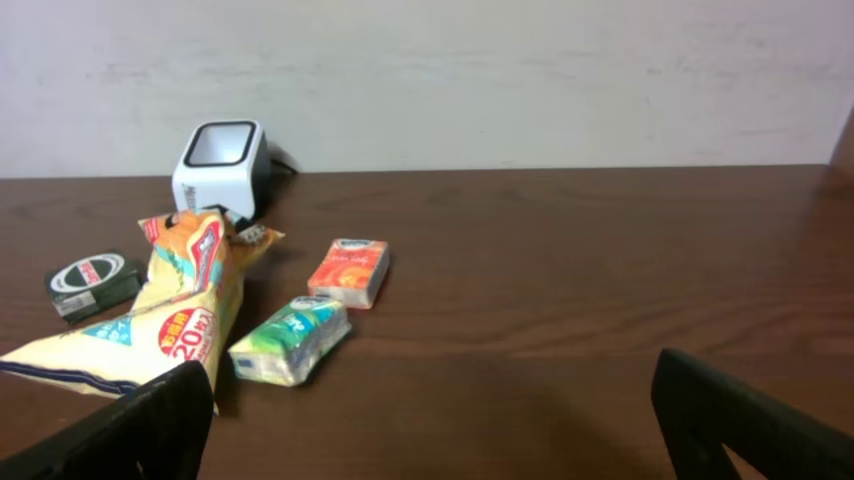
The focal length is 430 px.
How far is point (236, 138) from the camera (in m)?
0.517
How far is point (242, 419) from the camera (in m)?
0.281
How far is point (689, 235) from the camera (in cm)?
45.7
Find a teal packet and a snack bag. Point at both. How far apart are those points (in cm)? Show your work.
Teal packet: at (276, 354), depth ≈ 28.0 cm
Snack bag: at (102, 359), depth ≈ 25.8 cm
Gap across the image ≈ 9.9 cm
Depth gap = 28.0 - 25.8 = 2.2 cm
Straight-line distance = √(gap across the image² + depth gap²) = √(9.9² + 2.2²) = 10.1 cm
